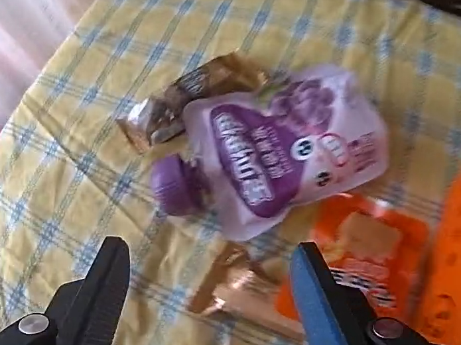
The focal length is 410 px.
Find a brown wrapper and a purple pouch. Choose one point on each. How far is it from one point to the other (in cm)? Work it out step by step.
Brown wrapper: at (190, 93), depth: about 22.6 cm
Purple pouch: at (270, 147), depth: about 20.7 cm
Offset across the image: about 5.1 cm
Depth offset = 22.6 - 20.7 = 1.9 cm
Total distance = sqrt(offset across the image^2 + depth offset^2) = sqrt(5.1^2 + 1.9^2) = 5.4 cm
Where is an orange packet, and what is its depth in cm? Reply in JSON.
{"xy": [363, 266], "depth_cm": 16.7}
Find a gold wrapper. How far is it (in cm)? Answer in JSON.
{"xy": [231, 286], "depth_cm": 18.4}
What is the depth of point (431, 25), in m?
0.243
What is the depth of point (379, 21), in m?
0.250
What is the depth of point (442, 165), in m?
0.204
